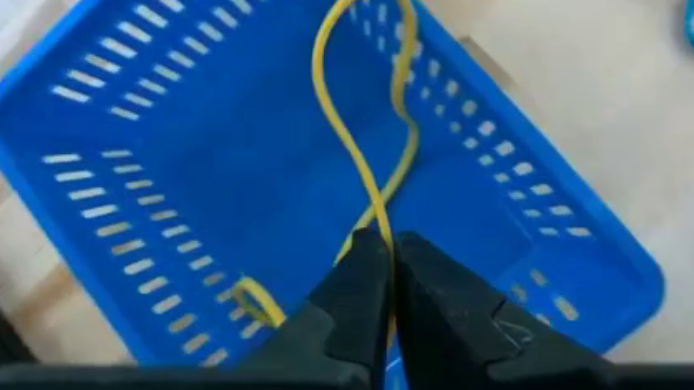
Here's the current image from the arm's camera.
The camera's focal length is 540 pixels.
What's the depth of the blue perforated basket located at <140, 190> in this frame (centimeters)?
Estimated at 18.5 centimeters.
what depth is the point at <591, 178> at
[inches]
Depth: 6.9 inches.
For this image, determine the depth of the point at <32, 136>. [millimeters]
Maybe 157 millimeters.
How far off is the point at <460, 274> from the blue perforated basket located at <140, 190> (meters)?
approx 0.134 meters
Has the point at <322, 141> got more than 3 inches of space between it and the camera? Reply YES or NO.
YES
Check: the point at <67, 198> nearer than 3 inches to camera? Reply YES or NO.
NO
